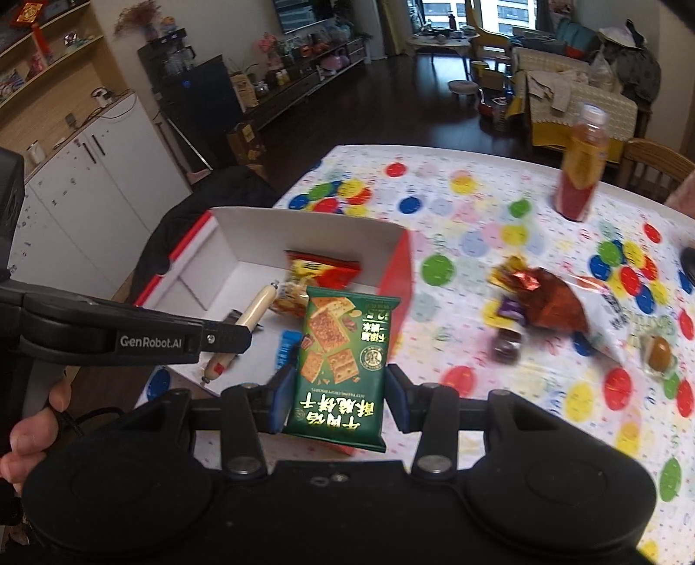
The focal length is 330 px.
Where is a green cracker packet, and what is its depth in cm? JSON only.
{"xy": [343, 350], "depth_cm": 15.0}
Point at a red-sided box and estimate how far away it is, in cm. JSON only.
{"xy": [233, 254], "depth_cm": 47.8}
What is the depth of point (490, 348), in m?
0.327
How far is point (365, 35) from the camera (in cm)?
327.2
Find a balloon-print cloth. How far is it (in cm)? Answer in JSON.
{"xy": [471, 211], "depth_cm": 45.7}
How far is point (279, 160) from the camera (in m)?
2.192
